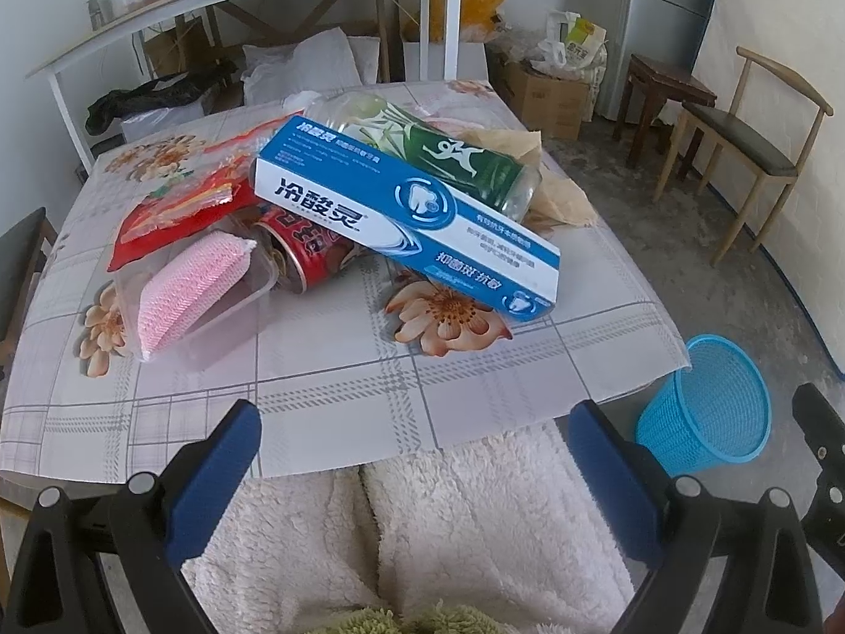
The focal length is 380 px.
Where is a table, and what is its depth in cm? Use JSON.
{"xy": [347, 379], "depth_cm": 22.1}
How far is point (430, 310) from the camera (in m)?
0.255
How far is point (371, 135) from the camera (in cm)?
26.0
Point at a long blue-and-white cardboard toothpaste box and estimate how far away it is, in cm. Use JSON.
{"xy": [403, 207], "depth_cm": 20.9}
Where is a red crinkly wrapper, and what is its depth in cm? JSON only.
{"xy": [182, 200], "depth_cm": 21.2}
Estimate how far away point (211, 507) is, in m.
0.069
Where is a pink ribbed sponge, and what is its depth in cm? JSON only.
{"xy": [187, 287], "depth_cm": 17.7}
